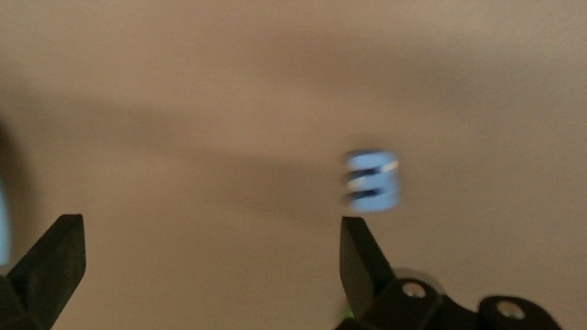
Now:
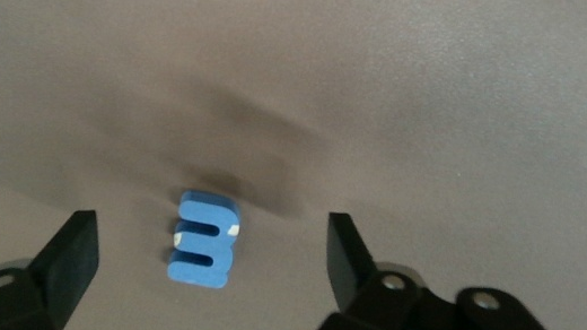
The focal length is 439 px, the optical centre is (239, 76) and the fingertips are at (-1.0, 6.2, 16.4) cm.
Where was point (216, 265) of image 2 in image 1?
[386, 192]
